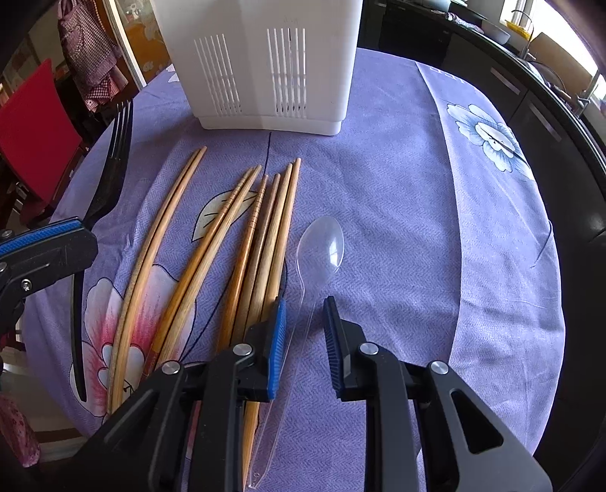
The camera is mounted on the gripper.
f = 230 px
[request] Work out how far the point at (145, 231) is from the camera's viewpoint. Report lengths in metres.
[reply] 0.148
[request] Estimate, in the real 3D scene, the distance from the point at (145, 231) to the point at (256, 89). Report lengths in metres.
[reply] 0.134
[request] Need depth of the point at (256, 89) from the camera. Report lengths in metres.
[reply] 0.139
